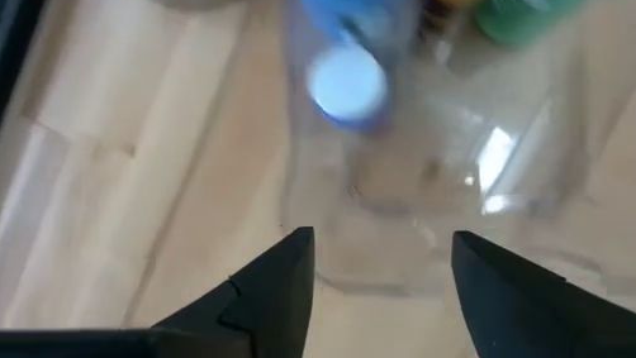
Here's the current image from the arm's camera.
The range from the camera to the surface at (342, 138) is 25.9 cm.
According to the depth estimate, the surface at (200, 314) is 6.4 cm from the camera.
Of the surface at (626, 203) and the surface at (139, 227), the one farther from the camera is the surface at (139, 227).
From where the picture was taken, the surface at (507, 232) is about 24.5 cm away.
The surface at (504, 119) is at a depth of 24.0 cm.
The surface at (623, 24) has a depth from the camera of 22.4 cm.
